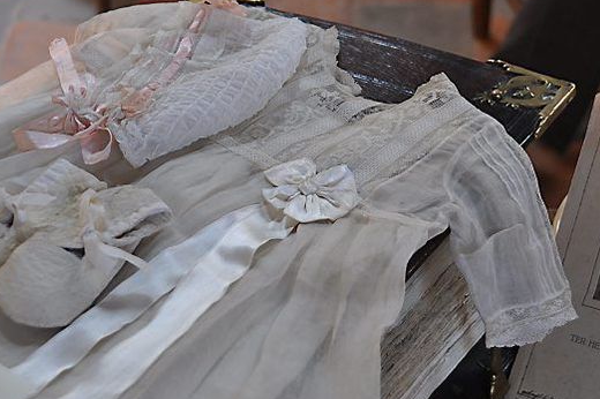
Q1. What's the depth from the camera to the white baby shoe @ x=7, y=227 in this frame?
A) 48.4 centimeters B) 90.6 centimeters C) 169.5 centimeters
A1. B) 90.6 centimeters

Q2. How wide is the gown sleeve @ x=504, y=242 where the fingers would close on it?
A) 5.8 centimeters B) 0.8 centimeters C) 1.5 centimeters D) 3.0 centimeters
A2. A) 5.8 centimeters

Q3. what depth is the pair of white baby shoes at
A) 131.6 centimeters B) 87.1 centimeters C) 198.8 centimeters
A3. B) 87.1 centimeters

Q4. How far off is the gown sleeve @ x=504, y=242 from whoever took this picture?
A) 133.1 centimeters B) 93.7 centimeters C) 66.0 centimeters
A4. B) 93.7 centimeters

